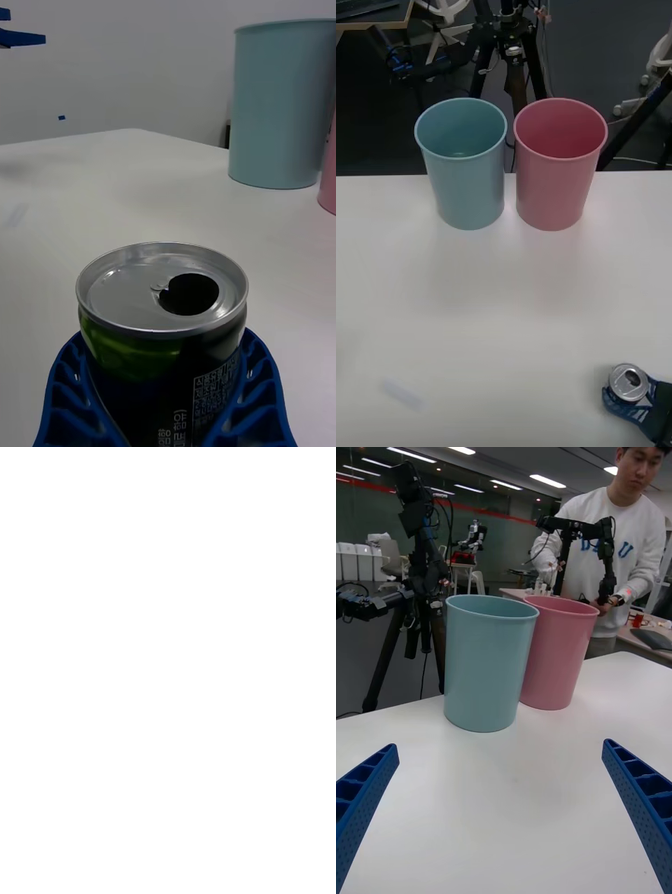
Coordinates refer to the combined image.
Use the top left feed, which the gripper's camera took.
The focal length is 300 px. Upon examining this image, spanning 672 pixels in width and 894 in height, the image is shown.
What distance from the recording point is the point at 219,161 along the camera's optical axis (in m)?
0.616

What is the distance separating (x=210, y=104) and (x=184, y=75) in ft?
0.867

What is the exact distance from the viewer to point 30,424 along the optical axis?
0.152 m

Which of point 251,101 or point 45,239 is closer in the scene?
point 45,239

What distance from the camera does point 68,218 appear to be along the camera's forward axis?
383 millimetres

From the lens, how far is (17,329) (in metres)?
0.212

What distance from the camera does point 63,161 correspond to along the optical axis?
0.639 metres

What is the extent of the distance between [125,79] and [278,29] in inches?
48.64

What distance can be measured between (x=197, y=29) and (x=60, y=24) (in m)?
0.742

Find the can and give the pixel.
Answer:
(166, 303)

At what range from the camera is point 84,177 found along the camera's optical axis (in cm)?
53.7

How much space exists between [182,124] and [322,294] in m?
1.652

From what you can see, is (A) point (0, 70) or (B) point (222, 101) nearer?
(A) point (0, 70)

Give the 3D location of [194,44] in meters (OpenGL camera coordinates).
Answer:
(0.142, 0.972, -1.623)

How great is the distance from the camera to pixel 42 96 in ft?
4.191

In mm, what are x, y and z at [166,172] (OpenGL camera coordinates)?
(-4, 94, -555)

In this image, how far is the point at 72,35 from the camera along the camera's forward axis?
1.264m

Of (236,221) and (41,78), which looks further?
(41,78)
